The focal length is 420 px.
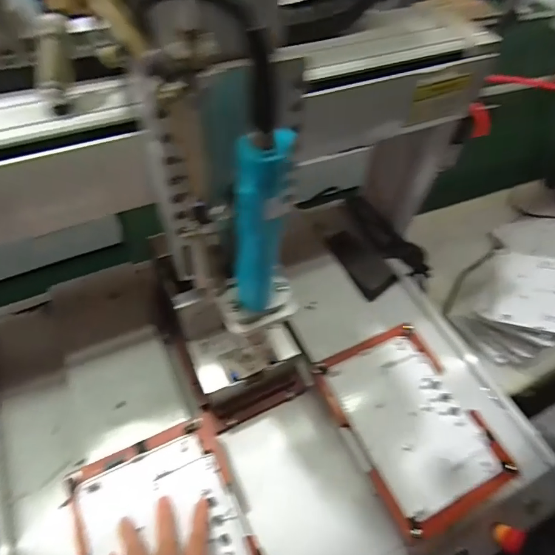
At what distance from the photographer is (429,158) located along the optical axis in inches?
23.22

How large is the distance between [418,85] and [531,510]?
1.776ft

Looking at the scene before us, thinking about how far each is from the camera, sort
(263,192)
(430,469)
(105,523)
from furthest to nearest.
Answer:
(430,469) > (105,523) > (263,192)

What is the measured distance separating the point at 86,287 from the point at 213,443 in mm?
305

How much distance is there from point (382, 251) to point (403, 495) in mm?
396

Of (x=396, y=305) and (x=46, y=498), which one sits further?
(x=396, y=305)

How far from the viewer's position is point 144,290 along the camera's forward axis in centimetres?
65.6

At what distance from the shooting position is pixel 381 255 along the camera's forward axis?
0.719m

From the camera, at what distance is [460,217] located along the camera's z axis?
949 millimetres

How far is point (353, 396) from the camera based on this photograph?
519 mm

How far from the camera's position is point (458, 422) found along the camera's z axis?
1.663ft

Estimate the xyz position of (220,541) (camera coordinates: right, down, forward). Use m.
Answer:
(-0.057, 0.266, 0.417)

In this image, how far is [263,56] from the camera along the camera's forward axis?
20.5cm

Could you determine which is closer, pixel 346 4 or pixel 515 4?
pixel 346 4

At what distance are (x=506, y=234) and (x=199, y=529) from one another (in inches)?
34.61

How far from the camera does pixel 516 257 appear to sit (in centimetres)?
78.5

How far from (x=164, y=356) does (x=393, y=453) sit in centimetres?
31.4

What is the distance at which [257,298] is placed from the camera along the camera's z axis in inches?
14.23

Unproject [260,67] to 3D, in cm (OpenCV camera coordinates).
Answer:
(-0.8, -10.5, 20.8)

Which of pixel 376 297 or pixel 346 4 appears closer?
pixel 346 4

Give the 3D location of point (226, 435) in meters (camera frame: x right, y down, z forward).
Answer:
(-0.066, 0.206, 0.544)

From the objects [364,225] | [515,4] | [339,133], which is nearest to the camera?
[364,225]

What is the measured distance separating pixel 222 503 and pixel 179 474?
56 millimetres
